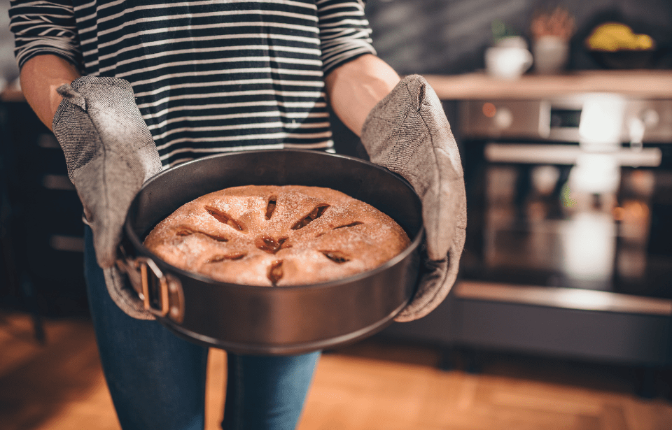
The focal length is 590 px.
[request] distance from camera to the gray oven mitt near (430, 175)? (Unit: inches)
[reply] About 21.7 in.
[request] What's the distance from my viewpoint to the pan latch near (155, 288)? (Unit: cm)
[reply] Roughly 48.7 cm from the viewpoint.
